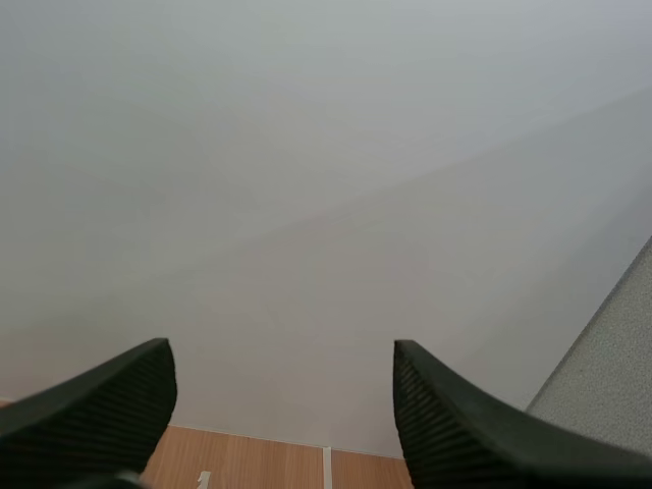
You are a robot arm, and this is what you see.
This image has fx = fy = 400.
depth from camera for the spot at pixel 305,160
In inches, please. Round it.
Approximately 15 inches
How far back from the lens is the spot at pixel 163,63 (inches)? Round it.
Approximately 13 inches
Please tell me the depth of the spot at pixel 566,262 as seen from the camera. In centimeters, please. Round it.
Approximately 45 centimeters
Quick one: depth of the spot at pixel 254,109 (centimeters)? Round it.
Approximately 35 centimeters
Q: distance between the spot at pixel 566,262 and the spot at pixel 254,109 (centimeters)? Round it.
Approximately 38 centimeters
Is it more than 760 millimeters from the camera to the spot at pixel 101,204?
No
